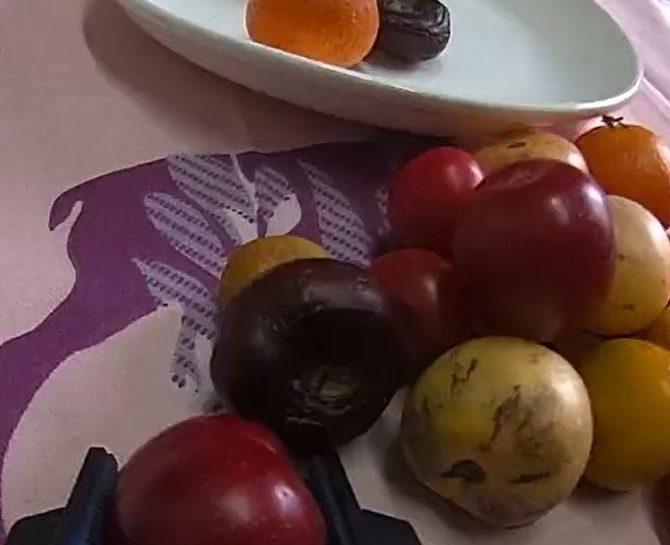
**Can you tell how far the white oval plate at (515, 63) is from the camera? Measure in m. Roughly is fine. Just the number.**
0.27

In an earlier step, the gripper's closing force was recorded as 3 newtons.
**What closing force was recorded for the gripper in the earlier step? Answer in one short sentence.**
The recorded closing force was 3 newtons.

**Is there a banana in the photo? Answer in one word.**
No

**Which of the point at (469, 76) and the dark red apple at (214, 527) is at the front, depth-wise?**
dark red apple at (214, 527)

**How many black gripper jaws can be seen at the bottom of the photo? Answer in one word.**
Two

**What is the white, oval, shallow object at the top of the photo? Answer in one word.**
Plate

